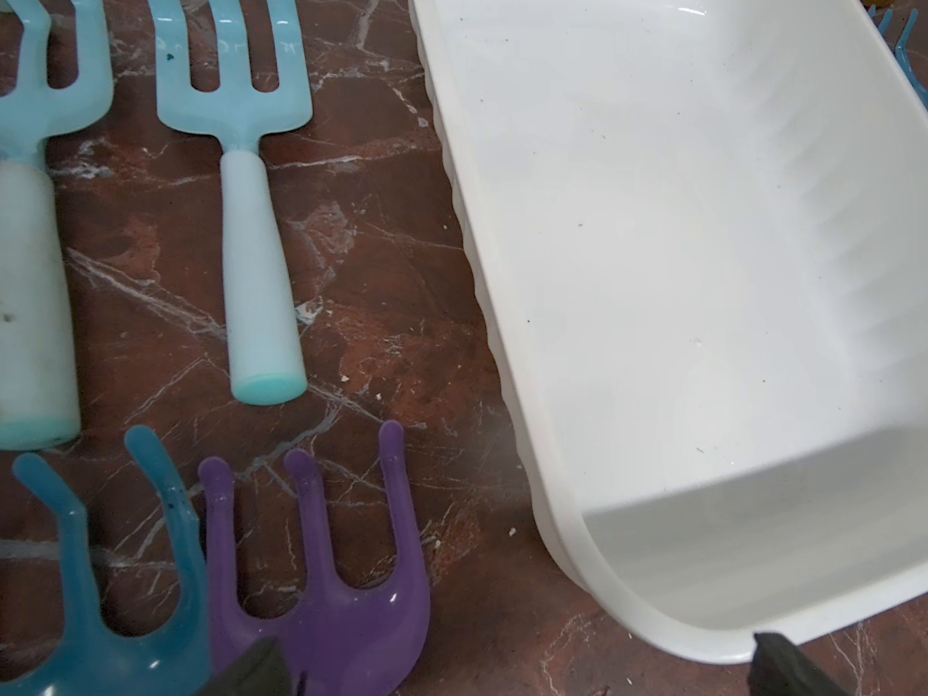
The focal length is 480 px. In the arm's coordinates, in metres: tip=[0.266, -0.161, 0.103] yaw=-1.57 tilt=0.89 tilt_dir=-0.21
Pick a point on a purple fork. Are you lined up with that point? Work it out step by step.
Purple fork: at (353, 635)
Going straight down, the gripper lands at: (456, 631)
Error right in the image ≈ -0.037 m
Error up in the image ≈ -0.001 m
Image right, in the arm's axes = (cos(yaw), sin(yaw)) = (cos(-1.57), sin(-1.57)) = (0.001, -1.000)
Image up, in the arm's axes = (-sin(yaw), cos(yaw)) = (1.000, 0.001)
Move = error right × image right + error up × image up = -0.037 × (0.001, -1.000) + (-0.001) × (1.000, 0.001) = (-0.001, 0.037) m
New position = tip + move = (0.266, -0.161) + (-0.001, 0.037) = (0.265, -0.124) m
Length of the move = √((-0.001)² + 0.037²) = 0.037 m
Lined up (within 0.02 m)? 0.037 ≥ 0.02, so no
